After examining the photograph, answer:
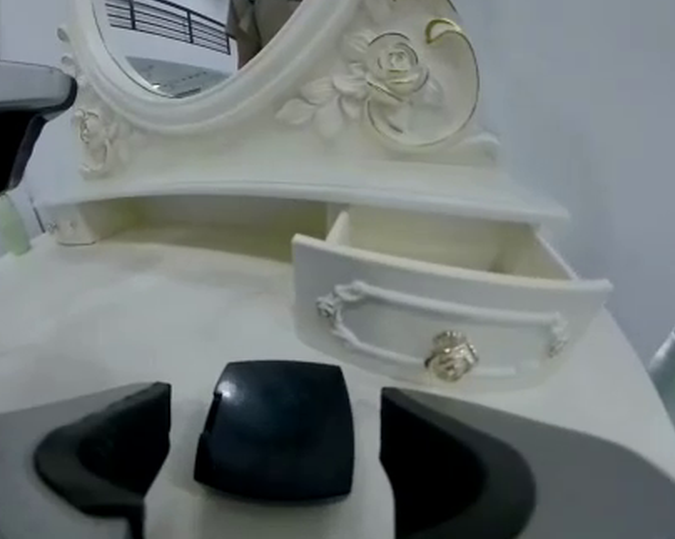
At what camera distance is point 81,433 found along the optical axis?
0.03 metres

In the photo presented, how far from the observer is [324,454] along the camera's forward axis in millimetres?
96

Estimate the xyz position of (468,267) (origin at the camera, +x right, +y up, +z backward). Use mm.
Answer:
(103, 1, -197)

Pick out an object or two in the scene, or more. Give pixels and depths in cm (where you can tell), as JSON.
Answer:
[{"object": "pale green bottle", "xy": [10, 227]}, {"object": "white vanity table", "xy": [121, 324], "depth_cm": 16.7}, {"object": "black square makeup compact", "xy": [273, 431]}, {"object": "open white drawer", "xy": [445, 297], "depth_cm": 13.3}]

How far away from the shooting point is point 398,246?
19.8cm

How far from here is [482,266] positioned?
195mm

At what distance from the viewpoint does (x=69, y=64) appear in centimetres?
21.0

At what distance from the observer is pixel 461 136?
0.25 meters

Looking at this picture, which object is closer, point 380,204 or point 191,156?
point 380,204

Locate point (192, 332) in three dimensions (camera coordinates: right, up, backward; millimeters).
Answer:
(-111, -52, -173)

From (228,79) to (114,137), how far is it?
0.26 metres

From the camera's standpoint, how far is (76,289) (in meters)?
0.20

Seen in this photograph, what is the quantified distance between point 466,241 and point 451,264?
2.2cm

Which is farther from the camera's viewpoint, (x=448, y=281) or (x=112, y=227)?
(x=112, y=227)

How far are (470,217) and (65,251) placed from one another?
54.6 centimetres

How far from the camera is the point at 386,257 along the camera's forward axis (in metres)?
0.14

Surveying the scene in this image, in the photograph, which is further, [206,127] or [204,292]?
[206,127]

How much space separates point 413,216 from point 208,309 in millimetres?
179
